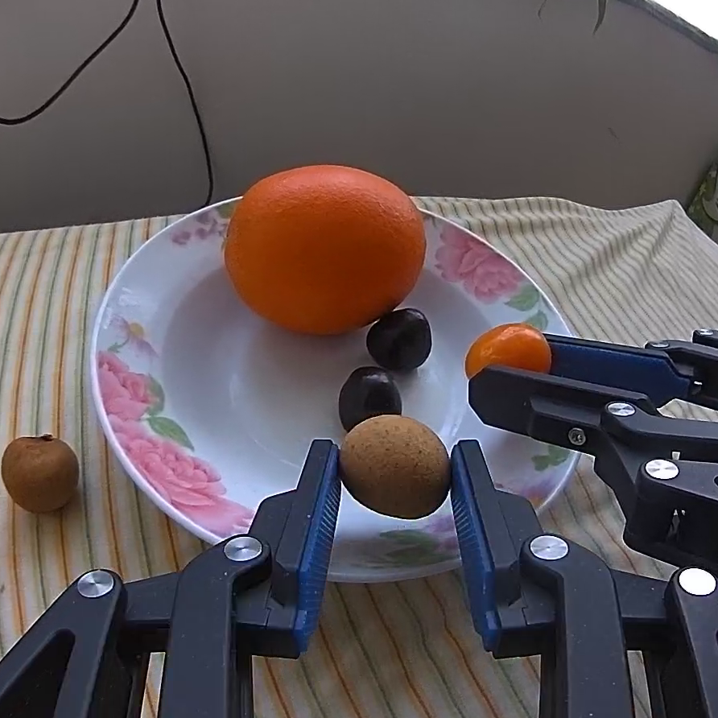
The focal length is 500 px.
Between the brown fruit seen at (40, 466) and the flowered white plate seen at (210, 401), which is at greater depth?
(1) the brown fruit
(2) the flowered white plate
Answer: 2
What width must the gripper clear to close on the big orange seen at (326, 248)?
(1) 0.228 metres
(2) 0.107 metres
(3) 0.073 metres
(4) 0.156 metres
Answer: 3
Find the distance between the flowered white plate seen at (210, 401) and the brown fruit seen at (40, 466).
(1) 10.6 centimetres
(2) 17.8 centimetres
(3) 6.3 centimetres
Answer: 3
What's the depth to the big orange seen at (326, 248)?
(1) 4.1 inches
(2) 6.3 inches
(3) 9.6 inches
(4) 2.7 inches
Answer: 2
